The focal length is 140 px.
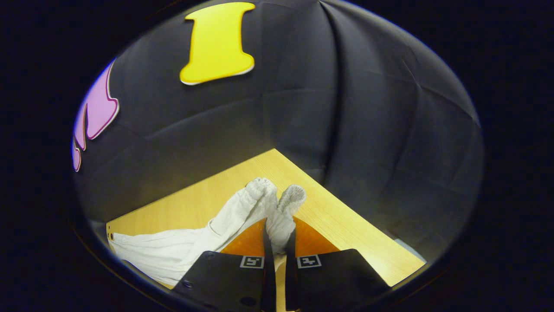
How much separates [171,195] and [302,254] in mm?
470

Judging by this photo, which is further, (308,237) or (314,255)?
(308,237)

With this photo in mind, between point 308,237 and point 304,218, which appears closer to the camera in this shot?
point 308,237

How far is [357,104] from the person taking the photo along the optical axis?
37.5cm

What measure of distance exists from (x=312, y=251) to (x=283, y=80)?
0.398 m

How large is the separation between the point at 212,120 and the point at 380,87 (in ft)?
1.671

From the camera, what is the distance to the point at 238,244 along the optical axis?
8.1cm

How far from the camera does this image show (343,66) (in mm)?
327

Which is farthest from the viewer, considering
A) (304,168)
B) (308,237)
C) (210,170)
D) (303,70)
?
(304,168)

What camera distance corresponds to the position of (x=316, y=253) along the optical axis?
0.220 ft

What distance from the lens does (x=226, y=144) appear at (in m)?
0.363

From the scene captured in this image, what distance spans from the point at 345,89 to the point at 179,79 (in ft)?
1.583

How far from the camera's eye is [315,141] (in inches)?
20.66

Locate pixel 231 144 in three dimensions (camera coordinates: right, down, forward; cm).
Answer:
(-12.9, -4.7, 37.5)

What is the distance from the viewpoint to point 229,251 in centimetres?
7.1

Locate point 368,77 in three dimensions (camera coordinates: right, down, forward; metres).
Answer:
(0.293, -0.297, 0.296)

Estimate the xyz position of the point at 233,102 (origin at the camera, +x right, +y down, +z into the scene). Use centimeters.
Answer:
(-10.5, -15.6, 29.8)

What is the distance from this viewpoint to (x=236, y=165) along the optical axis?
1.442ft

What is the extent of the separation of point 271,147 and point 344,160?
0.300 m

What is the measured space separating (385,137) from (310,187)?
0.346 m

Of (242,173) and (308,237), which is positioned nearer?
(308,237)

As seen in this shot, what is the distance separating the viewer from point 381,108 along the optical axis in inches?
12.98

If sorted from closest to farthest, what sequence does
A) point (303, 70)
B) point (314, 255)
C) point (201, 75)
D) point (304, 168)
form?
1. point (314, 255)
2. point (201, 75)
3. point (303, 70)
4. point (304, 168)
